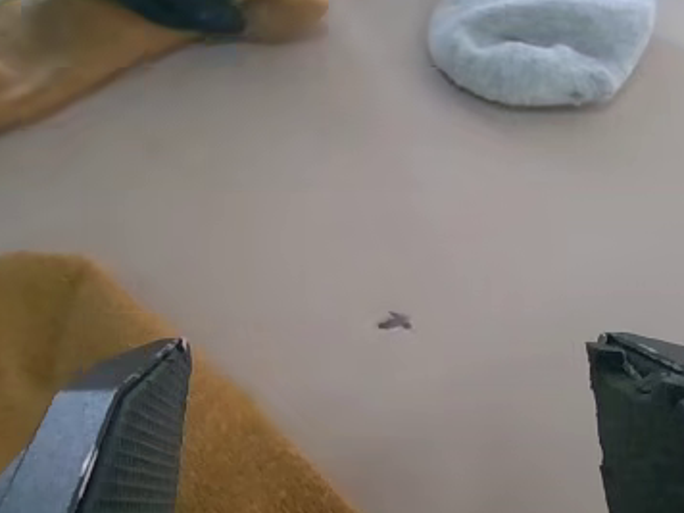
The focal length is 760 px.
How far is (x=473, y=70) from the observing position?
0.26 metres

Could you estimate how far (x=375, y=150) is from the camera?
0.24 metres

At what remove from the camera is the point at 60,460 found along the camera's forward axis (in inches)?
2.70

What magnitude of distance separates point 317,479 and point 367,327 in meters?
0.05

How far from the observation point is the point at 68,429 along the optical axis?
0.07 metres

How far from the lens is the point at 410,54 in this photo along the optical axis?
278 millimetres

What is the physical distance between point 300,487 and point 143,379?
69 mm

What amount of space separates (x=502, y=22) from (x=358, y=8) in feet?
0.20

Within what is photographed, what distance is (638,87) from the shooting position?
269 mm

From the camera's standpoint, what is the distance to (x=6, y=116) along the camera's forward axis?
0.786ft

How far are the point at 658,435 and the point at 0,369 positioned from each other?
0.460 feet

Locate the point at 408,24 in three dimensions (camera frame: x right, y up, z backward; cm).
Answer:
(2.5, 8.9, -29.3)

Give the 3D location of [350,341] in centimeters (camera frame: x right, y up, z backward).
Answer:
(0.2, -2.1, -18.7)

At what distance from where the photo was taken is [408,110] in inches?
10.07

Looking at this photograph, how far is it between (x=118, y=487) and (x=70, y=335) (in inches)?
4.28

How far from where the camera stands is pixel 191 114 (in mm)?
255

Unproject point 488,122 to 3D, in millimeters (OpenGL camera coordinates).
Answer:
(49, 44, -253)
